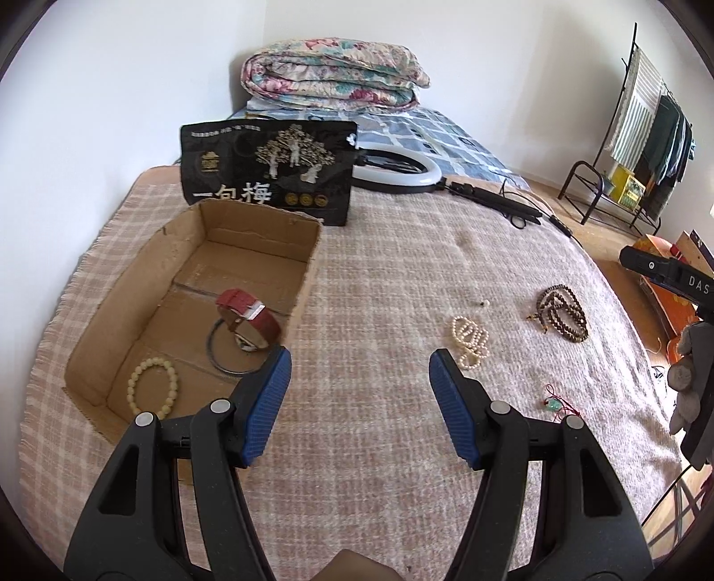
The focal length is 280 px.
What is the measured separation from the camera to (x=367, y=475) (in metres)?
0.17

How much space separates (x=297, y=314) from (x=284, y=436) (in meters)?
0.10

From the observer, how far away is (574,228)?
131.8cm

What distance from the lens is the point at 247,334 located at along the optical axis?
22.1 cm

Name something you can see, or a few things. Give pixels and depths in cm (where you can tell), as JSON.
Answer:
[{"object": "red-strap watch", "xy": [250, 320], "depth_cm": 19.3}, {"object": "cardboard box", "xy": [308, 278], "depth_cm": 23.5}, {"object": "dark bangle", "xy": [223, 353]}]

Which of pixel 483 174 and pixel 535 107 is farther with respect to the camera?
pixel 535 107

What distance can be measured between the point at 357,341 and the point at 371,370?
0.106ft

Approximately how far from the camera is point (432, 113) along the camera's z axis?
1.24 meters

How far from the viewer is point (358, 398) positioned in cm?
22.0

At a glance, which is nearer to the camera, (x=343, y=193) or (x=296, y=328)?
(x=296, y=328)

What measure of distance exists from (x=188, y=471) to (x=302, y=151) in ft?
1.16

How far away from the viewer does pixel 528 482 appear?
0.17 m

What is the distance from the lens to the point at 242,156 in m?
0.30

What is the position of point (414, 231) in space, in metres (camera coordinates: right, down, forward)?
(0.084, -0.074, 0.397)

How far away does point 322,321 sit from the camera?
27.1 cm

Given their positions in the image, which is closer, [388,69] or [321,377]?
[321,377]

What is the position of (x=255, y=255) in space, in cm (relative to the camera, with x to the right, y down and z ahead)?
(-12.3, -3.1, 31.2)

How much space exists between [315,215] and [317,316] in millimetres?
151
